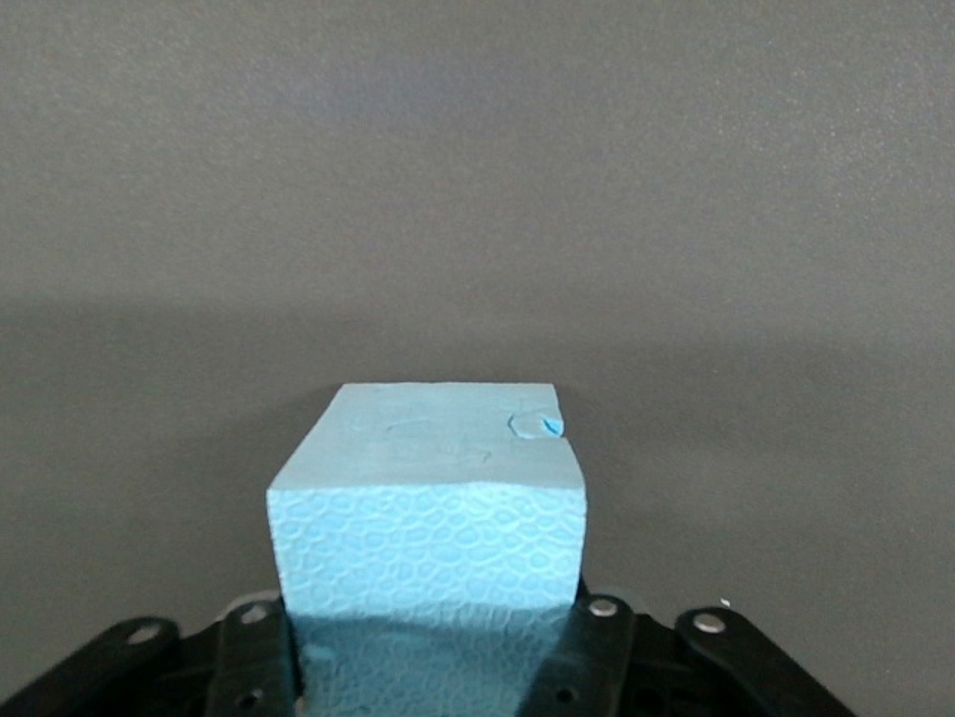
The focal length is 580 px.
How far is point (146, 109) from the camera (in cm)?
14.8
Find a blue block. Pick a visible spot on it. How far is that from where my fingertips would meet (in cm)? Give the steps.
Where the fingertips would meet: at (445, 583), depth: about 16.4 cm
Blue block: at (429, 504), depth: about 10.5 cm
Ahead = object depth - fingertip depth = 10.5 - 16.4 = -5.9 cm
Right of the fingertips: about 0.1 cm
Down from the fingertips: about -3.7 cm
Straight-line distance = sqrt(ahead^2 + right^2 + down^2) = sqrt((-5.9)^2 + 0.1^2 + (-3.7)^2) = 7.0 cm
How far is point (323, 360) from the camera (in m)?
0.16
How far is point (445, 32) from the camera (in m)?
0.14
